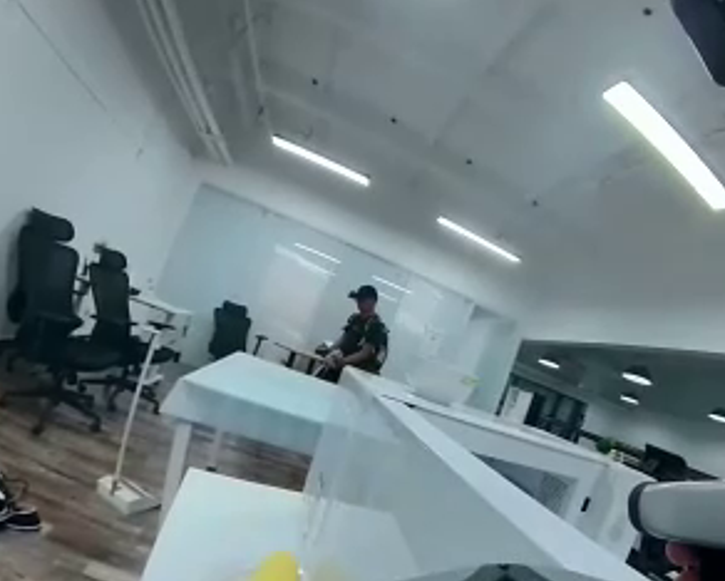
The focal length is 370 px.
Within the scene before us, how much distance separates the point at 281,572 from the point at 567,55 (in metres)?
3.572

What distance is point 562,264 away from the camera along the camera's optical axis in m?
5.273

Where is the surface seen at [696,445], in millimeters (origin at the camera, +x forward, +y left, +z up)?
(3207, -4162, -1839)

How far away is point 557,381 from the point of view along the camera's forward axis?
16.619ft

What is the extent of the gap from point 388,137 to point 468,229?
5.155ft

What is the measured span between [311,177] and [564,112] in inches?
144.73

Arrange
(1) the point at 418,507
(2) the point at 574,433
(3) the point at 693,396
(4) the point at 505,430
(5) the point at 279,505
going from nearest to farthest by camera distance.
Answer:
(1) the point at 418,507 → (4) the point at 505,430 → (5) the point at 279,505 → (3) the point at 693,396 → (2) the point at 574,433

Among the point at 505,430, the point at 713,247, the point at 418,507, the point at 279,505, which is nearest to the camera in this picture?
the point at 418,507

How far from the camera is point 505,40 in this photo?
2.860 meters

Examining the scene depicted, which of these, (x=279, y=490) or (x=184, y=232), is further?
(x=184, y=232)

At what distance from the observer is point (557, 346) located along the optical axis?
4870mm

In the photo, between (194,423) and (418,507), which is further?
(194,423)

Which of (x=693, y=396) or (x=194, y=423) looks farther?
(x=693, y=396)

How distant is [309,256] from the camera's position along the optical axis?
5.634 metres

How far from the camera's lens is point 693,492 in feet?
0.336

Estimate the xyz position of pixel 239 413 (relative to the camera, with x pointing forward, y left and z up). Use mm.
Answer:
(1284, 432, -396)

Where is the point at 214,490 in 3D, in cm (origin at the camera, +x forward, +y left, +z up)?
(57.8, 25.9, -30.5)

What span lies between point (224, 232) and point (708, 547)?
5.904 m

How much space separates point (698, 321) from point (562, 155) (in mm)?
2336

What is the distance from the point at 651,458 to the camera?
1.589 metres

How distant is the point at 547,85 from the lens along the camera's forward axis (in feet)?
9.937

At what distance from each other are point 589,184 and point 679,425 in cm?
344.2

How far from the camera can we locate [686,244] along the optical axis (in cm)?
315.1
